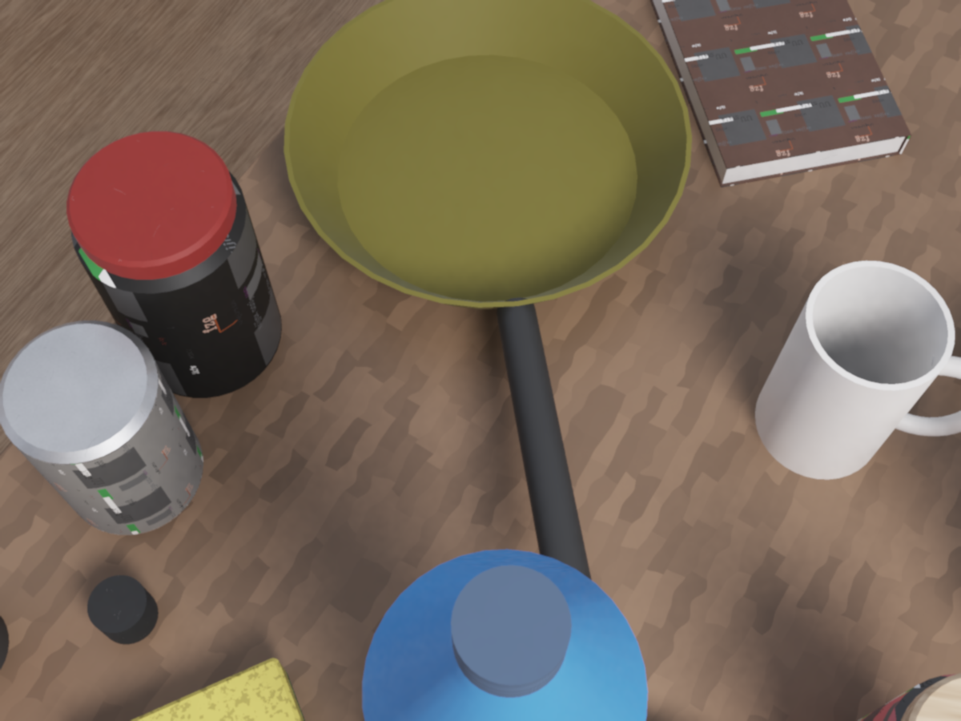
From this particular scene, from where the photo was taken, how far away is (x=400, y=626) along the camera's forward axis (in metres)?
0.352

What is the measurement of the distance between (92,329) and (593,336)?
0.279 m

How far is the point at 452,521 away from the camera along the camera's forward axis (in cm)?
62.8

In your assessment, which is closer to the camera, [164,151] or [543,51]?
[164,151]

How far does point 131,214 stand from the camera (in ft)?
1.790

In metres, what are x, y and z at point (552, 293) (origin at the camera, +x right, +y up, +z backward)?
(0.040, 0.037, -0.648)

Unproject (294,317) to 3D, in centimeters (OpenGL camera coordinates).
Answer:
(-10.9, 2.5, -68.4)

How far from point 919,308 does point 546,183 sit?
0.244 metres

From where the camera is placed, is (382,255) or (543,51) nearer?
(382,255)

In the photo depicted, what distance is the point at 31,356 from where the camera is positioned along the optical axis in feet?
1.801

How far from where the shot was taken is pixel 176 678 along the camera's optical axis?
0.591m

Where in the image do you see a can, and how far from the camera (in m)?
(102, 426), 0.533 m

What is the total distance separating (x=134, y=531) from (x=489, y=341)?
0.726ft

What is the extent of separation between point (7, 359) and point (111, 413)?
1094mm

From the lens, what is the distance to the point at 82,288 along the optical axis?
158.0cm

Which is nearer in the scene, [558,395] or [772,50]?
[558,395]

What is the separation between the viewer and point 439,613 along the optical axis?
33.1cm

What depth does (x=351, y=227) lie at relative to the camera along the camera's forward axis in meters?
0.707

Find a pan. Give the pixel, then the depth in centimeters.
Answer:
(492, 175), 72.4 centimeters
